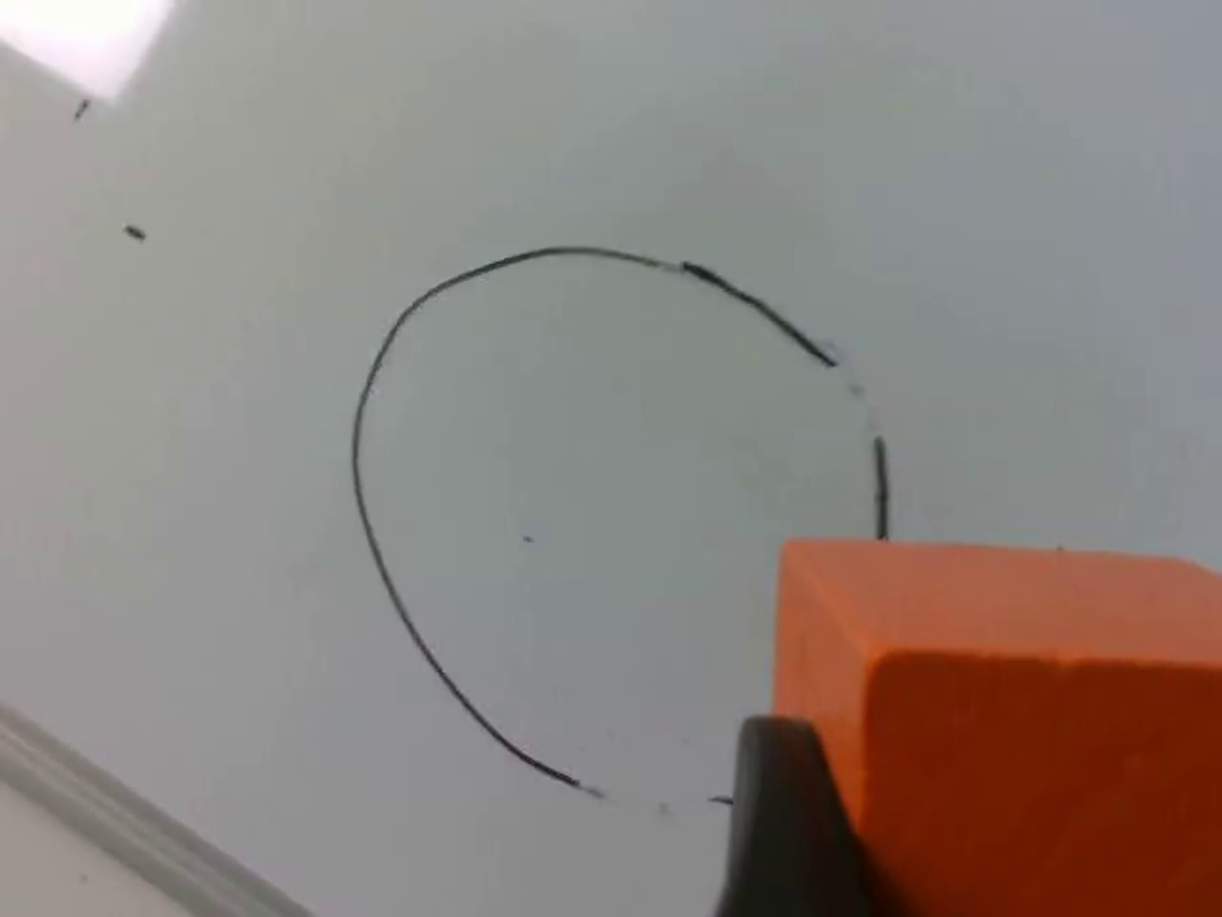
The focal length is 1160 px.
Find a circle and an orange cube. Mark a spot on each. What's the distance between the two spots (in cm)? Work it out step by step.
Circle: pixel (611, 518), depth: about 29.4 cm
Orange cube: pixel (1032, 726), depth: about 9.0 cm
Gap across the image: about 3.4 cm
Depth gap = 29.4 - 9.0 = 20.4 cm
Straight-line distance = sqrt(gap across the image^2 + depth gap^2) = sqrt(3.4^2 + 20.4^2) = 20.7 cm
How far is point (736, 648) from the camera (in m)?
0.290
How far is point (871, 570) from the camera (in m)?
0.127
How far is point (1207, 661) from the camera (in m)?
0.092
